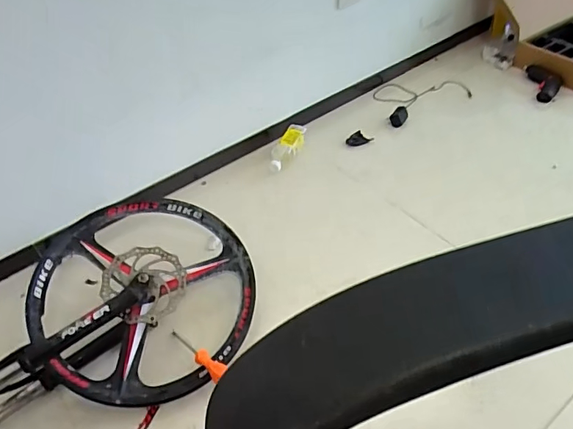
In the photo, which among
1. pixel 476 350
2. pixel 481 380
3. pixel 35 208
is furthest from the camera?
pixel 35 208

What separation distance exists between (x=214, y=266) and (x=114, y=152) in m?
0.325

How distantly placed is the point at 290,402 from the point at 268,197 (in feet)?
3.726

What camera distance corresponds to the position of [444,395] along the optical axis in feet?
2.436

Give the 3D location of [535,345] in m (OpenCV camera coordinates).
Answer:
(0.086, 0.045, 0.166)

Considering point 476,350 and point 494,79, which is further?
point 494,79

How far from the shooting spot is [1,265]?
3.341ft

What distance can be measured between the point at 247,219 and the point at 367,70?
0.611 meters

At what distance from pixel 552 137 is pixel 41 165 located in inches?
53.67

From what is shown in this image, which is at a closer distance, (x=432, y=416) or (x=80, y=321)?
(x=432, y=416)

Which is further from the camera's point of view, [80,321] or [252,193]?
[252,193]

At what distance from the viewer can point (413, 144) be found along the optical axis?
1.396 metres

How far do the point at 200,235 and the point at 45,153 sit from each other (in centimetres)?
36.4

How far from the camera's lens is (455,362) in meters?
0.160

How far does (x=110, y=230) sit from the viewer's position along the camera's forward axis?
3.690 ft

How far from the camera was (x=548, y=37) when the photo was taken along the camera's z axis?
66.27 inches

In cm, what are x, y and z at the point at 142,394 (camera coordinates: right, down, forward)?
(-24.3, 30.5, 81.2)

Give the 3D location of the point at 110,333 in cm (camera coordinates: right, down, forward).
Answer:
(-33.6, 22.8, 91.6)

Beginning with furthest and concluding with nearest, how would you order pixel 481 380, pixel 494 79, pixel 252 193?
pixel 494 79
pixel 252 193
pixel 481 380

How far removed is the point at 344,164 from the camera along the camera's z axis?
1.329 metres

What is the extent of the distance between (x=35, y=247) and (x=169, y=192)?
342 mm

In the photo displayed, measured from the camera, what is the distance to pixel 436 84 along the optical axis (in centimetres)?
153.5

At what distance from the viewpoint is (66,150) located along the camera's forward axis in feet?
3.143
